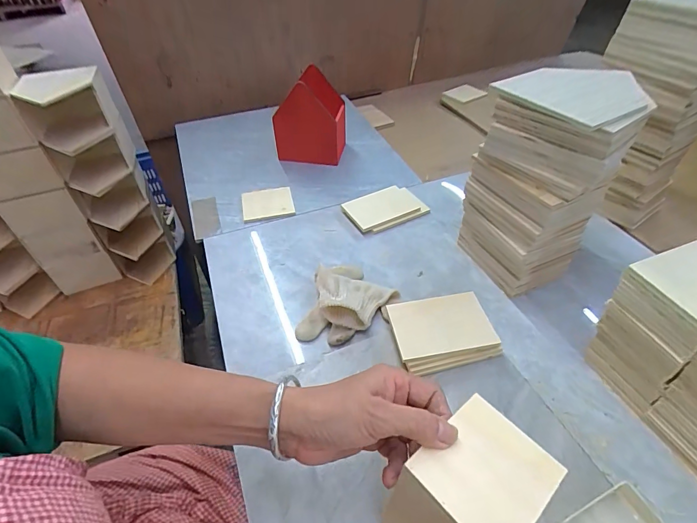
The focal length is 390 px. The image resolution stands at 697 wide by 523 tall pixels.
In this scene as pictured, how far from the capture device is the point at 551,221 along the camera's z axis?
408 millimetres

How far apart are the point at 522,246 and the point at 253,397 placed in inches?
13.16

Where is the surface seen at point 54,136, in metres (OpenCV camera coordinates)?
(-0.491, -0.209, 0.645)

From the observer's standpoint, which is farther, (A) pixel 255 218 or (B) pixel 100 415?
(A) pixel 255 218

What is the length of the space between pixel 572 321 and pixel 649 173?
0.242 metres

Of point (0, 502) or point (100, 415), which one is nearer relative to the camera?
point (0, 502)

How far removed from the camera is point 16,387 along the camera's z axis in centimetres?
25.1

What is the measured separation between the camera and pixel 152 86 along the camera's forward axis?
33.51 inches

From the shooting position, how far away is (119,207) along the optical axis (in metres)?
0.793

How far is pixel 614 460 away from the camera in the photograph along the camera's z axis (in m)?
0.362

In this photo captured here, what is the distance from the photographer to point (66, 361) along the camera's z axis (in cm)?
29.1

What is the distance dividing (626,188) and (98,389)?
66.2 cm

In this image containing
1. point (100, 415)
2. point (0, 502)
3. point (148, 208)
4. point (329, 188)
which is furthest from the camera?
point (148, 208)

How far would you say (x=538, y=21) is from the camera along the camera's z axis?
1.302 metres

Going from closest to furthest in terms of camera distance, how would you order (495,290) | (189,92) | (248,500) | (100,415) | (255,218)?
(100,415) → (248,500) → (495,290) → (255,218) → (189,92)

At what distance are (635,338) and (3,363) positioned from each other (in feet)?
1.625

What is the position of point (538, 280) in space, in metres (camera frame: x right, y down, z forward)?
(0.244, 0.024, 0.496)

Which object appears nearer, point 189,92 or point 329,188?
point 329,188

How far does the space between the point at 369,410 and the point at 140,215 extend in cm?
76.7

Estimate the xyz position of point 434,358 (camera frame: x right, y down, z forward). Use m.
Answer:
(0.091, 0.103, 0.408)

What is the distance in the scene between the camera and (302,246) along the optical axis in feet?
1.907

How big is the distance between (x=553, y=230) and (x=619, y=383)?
17.1 centimetres

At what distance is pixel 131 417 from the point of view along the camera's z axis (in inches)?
11.08
